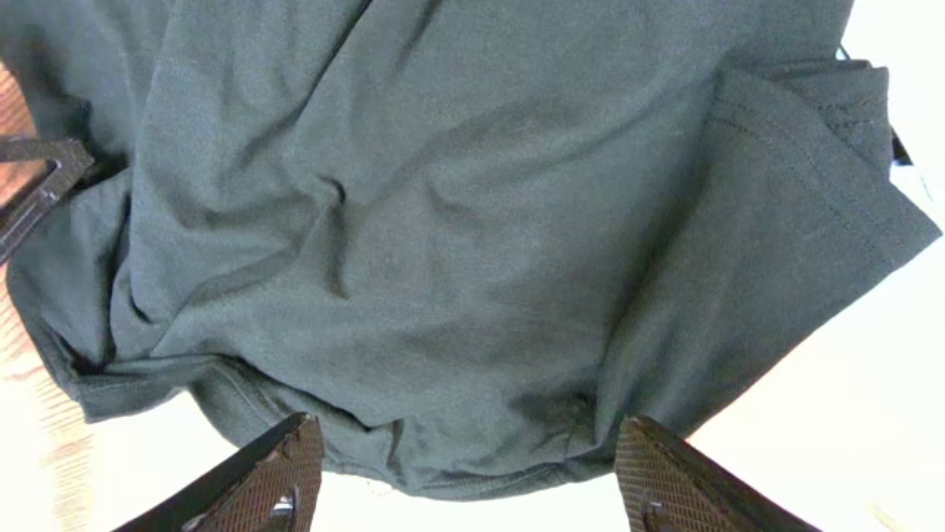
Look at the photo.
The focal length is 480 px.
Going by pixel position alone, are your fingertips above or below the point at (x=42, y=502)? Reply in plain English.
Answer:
In the picture, the fingertips are above the point at (x=42, y=502).
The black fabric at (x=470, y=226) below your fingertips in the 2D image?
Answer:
No.
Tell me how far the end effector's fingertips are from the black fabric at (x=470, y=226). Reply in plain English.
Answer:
Estimated at 140 mm.
